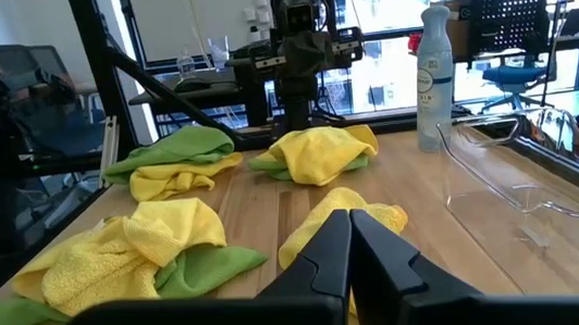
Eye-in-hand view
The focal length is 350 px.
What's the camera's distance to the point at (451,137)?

632 mm

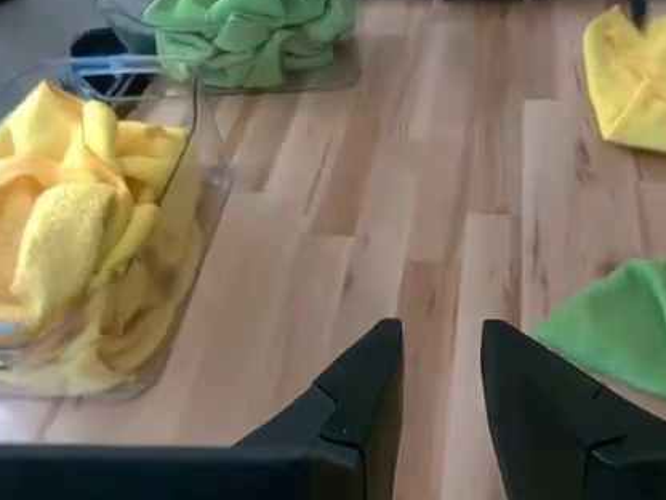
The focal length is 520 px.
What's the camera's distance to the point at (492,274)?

375 mm

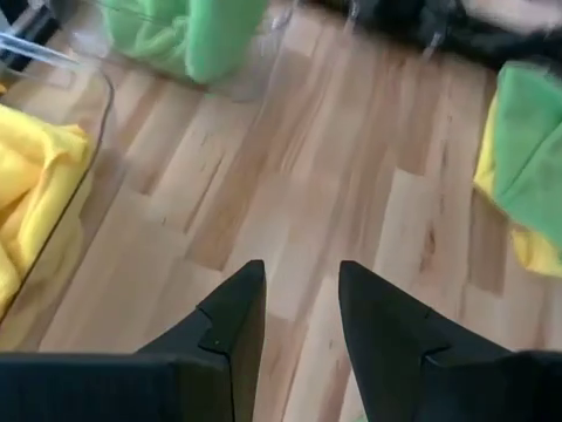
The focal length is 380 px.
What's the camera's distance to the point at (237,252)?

353 mm

